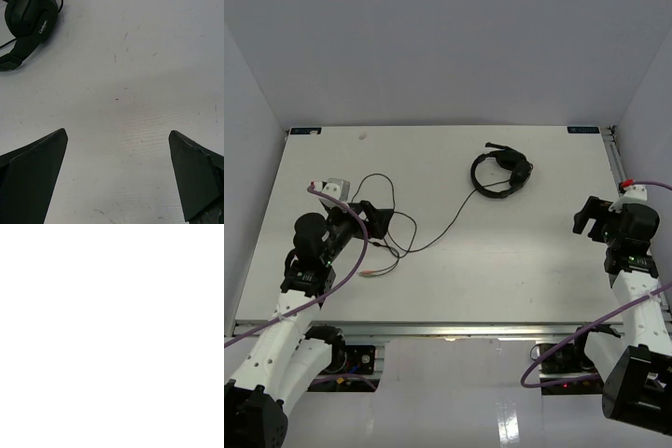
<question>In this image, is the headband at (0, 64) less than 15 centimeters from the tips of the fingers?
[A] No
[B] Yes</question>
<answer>[A]</answer>
